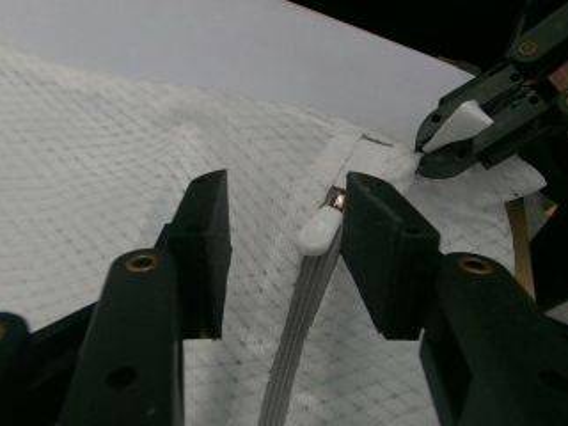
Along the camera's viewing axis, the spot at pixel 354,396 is 6.1 in out.
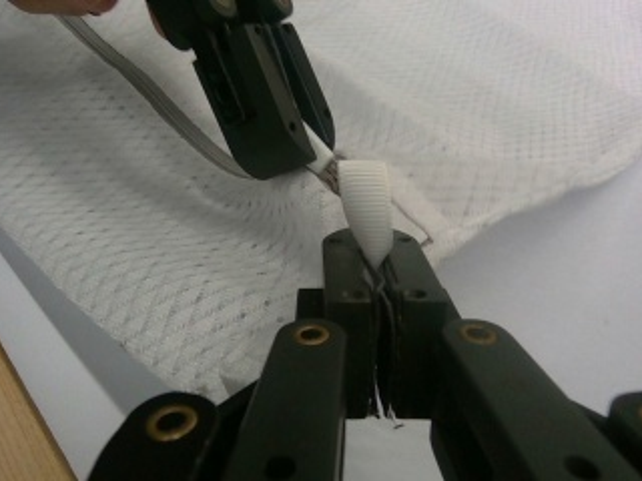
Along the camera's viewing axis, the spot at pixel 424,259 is 3.6 in out.
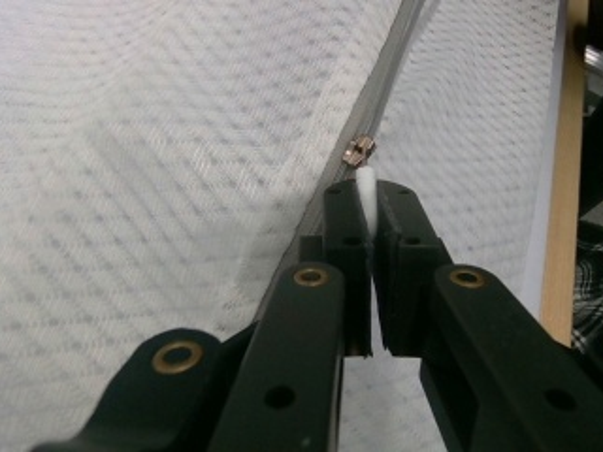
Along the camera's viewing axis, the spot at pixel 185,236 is 5.6 in out.
